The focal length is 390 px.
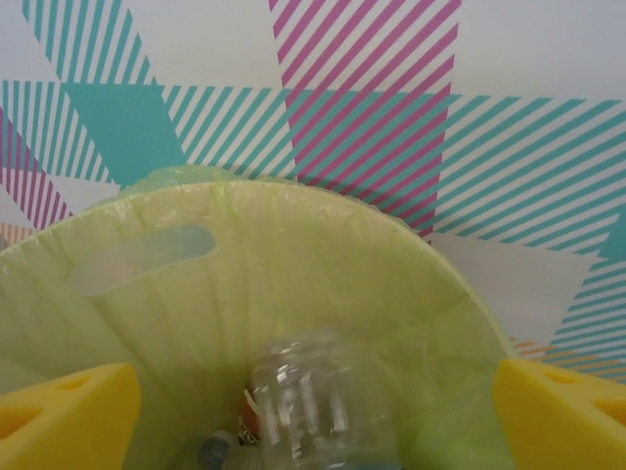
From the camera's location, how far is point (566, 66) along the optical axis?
157 millimetres

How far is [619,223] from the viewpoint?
0.631 feet

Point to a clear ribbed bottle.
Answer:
(313, 397)

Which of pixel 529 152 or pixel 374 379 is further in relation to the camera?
pixel 374 379

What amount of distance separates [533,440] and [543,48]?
0.493 feet

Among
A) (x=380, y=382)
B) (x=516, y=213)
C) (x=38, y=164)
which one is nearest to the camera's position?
(x=516, y=213)

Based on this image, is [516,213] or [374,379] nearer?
[516,213]

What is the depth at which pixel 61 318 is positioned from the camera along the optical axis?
22.3 cm

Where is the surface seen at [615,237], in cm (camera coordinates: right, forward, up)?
(16.0, 19.8, -0.1)

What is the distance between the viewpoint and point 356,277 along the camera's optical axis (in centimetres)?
21.9

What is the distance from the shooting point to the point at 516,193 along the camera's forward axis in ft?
0.662

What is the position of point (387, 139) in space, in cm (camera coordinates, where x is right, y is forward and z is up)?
(4.3, 20.8, 5.3)

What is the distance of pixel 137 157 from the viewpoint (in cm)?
29.4

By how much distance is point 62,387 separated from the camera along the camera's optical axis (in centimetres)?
7.7

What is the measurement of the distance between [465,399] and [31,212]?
46.4 centimetres

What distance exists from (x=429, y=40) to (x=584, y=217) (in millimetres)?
121

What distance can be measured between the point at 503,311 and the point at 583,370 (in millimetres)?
76

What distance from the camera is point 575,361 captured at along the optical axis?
26.7 centimetres
